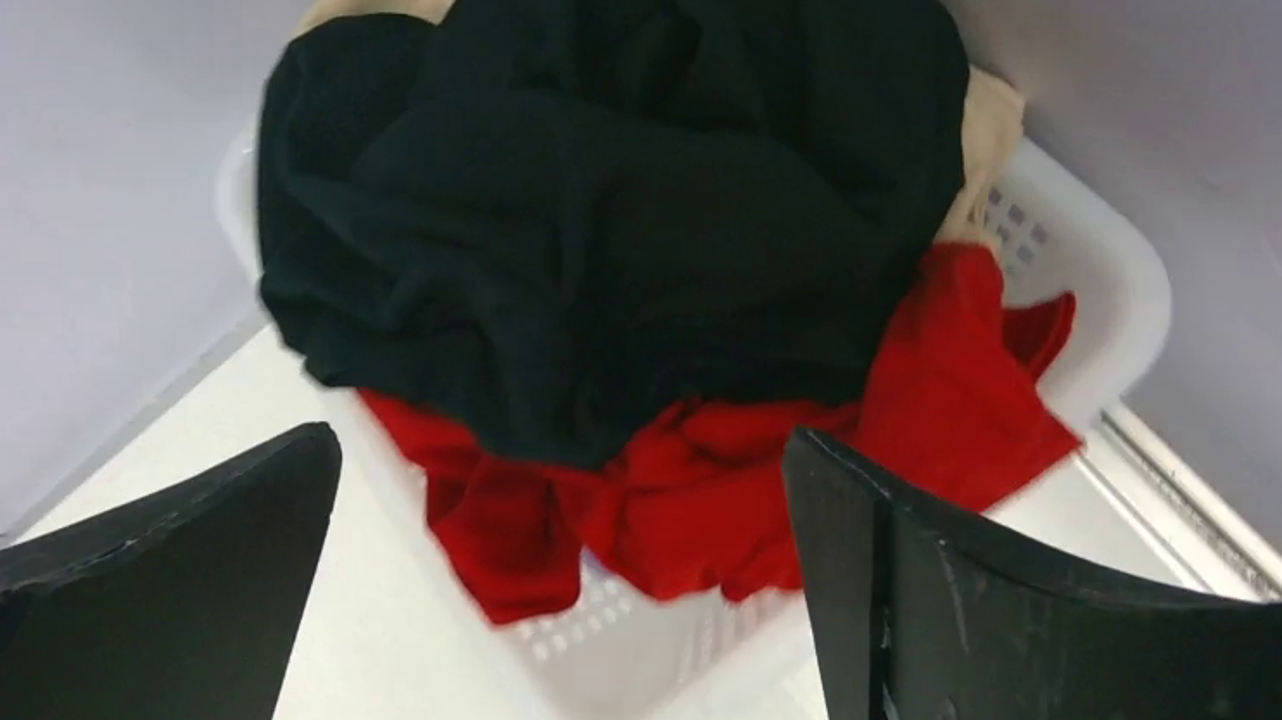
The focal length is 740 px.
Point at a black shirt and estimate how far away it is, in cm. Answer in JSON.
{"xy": [615, 204], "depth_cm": 21.9}
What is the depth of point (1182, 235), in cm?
23.0
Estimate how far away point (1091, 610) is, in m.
0.06
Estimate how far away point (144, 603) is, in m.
0.09
